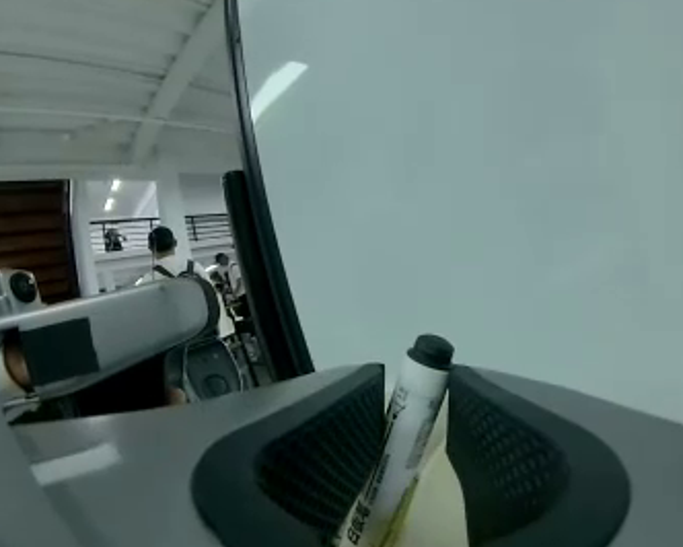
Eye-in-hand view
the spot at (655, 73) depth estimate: 59mm
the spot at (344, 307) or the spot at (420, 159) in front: The spot at (420, 159)
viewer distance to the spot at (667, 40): 51mm
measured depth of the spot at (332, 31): 153mm
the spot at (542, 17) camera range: 80mm
